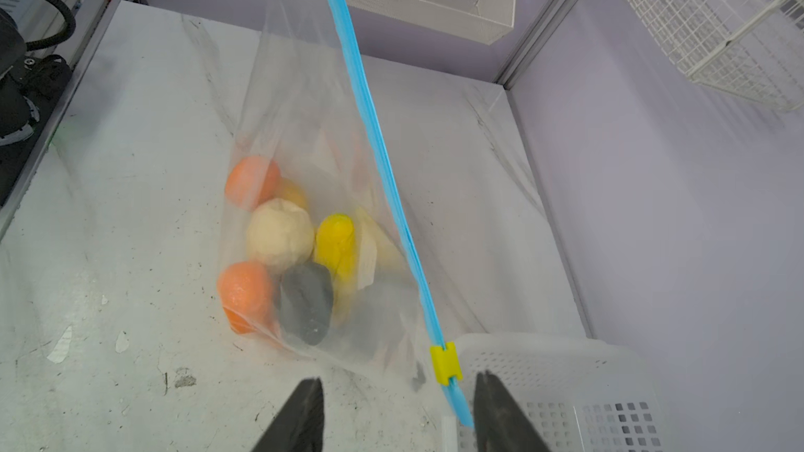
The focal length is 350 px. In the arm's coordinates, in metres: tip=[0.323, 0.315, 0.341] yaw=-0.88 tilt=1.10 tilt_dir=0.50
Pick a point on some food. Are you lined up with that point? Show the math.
Food: at (246, 282)
Where the gripper would land if lowered straight down: (278, 434)
Gap right in the picture ≈ -0.055 m
Gap up in the picture ≈ 0.111 m
Picture right, in the arm's axes = (cos(yaw), sin(yaw)) = (cos(-0.88), sin(-0.88)) = (0.637, -0.771)
Picture up, in the arm's axes = (-sin(yaw), cos(yaw)) = (0.771, 0.637)
Move = gap right × picture right + gap up × picture up = -0.055 × (0.637, -0.771) + 0.111 × (0.771, 0.637) = (0.051, 0.113) m
Goal = tip + move = (0.323, 0.315) + (0.051, 0.113) = (0.374, 0.428) m
Length of the move = √(0.051² + 0.113²) = 0.124 m
Lined up (within 0.02 m)? 0.124 ≥ 0.02, so no
